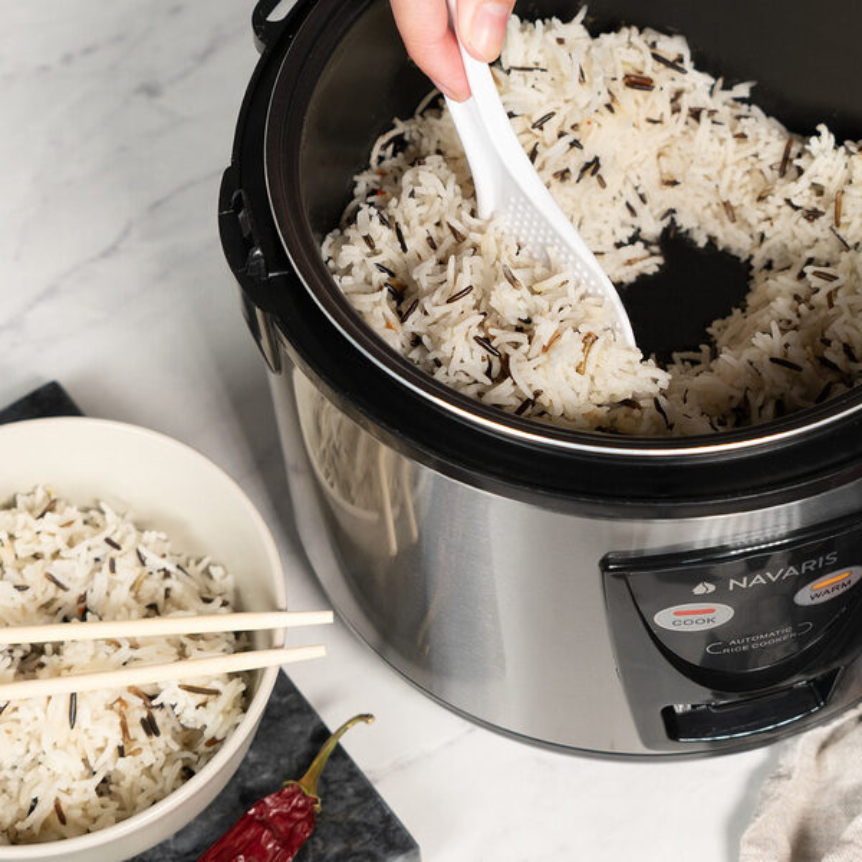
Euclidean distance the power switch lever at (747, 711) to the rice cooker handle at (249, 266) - 26 cm
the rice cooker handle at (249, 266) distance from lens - 67 cm
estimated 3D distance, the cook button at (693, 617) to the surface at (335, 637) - 21 cm
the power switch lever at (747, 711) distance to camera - 76 cm
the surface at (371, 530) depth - 71 cm
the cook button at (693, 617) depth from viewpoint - 67 cm
